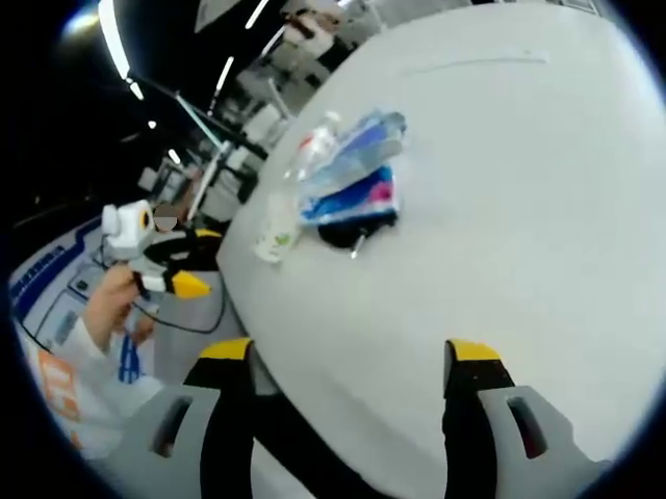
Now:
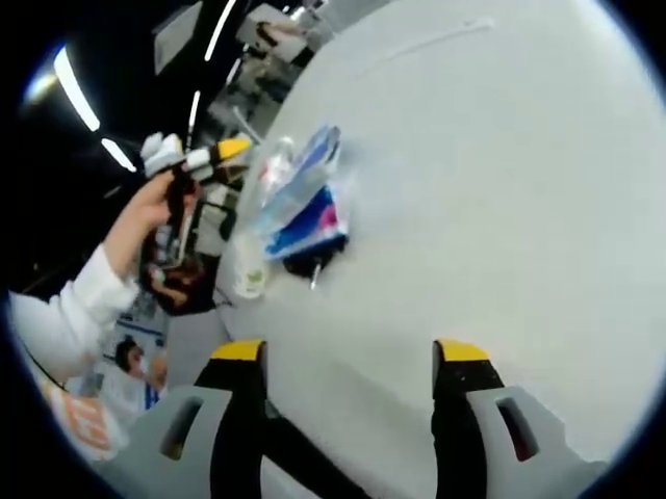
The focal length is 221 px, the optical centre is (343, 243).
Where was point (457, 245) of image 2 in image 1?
[502, 239]
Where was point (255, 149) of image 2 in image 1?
[281, 123]
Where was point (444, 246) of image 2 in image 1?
[491, 238]
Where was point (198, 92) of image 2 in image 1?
[231, 57]
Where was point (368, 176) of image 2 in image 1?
[422, 164]
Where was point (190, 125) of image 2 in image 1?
[218, 88]
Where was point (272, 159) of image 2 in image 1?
[317, 130]
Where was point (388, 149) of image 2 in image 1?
[444, 144]
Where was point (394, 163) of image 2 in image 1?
[450, 158]
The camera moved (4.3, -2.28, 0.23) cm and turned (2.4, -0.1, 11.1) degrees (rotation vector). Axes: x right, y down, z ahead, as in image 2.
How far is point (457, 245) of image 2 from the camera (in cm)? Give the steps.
Same point in image 1: (502, 239)
Lens distortion: too large to triangulate
Estimated depth ≈ 13.7 cm
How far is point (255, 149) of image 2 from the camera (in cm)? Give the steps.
Same point in image 1: (281, 123)
Lens distortion: too large to triangulate
Estimated depth ≈ 168.4 cm
